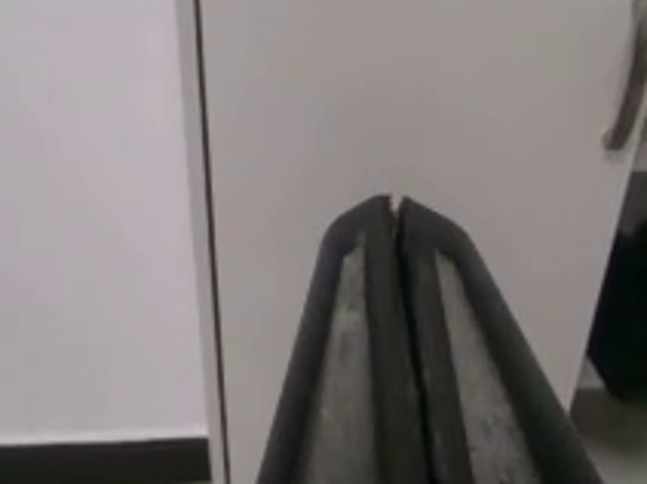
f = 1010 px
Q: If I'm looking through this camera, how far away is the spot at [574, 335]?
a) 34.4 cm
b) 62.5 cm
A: b)
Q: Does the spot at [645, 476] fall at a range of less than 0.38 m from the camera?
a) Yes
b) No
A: b)
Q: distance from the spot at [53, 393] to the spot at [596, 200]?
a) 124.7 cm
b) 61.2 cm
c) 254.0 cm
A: b)
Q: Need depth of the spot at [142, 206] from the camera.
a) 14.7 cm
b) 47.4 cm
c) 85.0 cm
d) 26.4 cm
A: c)
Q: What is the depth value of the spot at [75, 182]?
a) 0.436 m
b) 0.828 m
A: b)
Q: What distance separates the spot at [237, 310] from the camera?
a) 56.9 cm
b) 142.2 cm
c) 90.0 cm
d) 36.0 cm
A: a)
